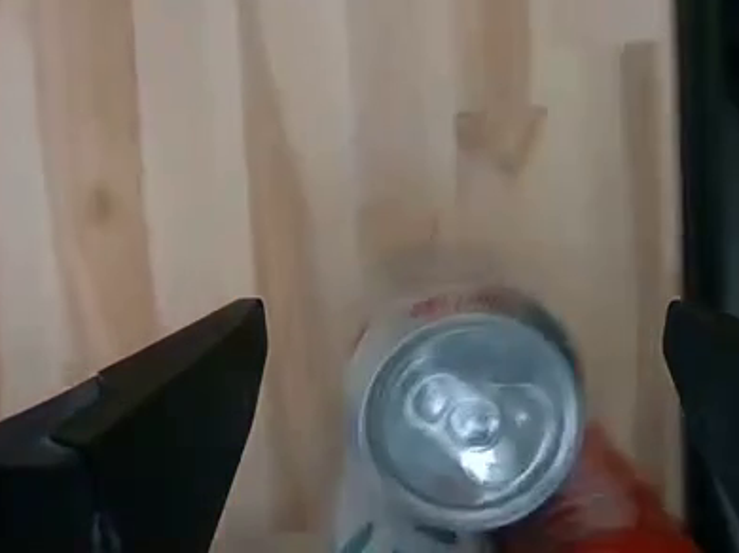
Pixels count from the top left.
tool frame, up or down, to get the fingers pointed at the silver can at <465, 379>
down
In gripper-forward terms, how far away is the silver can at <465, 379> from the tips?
1.3in
